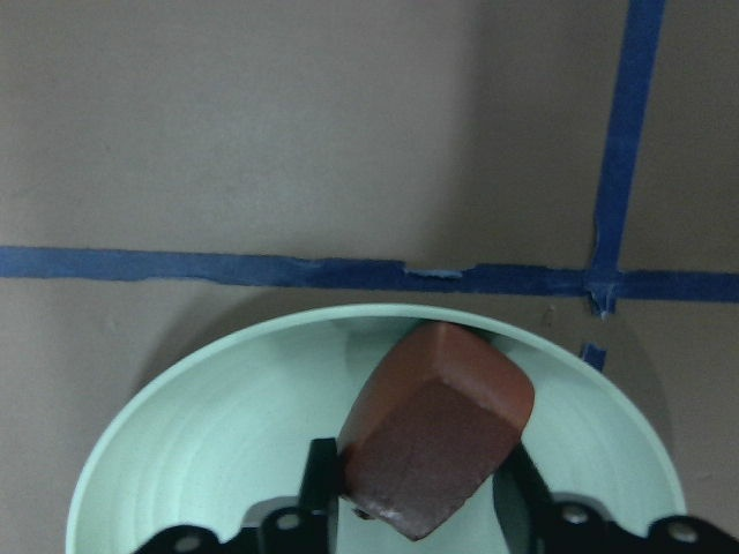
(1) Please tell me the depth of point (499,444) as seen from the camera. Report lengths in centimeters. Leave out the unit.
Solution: 14.2
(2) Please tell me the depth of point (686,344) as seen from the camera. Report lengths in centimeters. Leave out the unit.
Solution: 18.4
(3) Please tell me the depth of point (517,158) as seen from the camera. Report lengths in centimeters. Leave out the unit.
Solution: 16.1
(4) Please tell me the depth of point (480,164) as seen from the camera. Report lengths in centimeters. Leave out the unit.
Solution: 16.1
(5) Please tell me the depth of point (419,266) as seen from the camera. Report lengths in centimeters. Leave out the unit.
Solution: 17.5
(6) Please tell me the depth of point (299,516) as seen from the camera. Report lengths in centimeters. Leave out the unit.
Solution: 11.6
